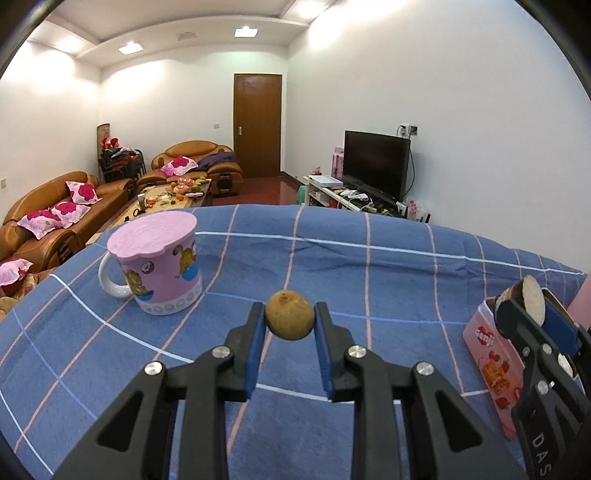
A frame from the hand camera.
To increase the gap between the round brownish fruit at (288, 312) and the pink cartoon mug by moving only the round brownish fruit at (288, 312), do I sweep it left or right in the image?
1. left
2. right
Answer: 2
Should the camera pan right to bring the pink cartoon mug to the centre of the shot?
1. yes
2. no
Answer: 2
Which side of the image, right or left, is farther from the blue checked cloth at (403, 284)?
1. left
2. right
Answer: 1
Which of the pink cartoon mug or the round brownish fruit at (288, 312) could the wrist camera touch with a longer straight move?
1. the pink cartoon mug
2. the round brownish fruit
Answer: 1
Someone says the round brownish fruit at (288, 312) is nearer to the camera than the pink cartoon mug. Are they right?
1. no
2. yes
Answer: 2
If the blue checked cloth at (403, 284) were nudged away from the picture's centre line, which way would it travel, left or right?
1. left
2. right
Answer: 2
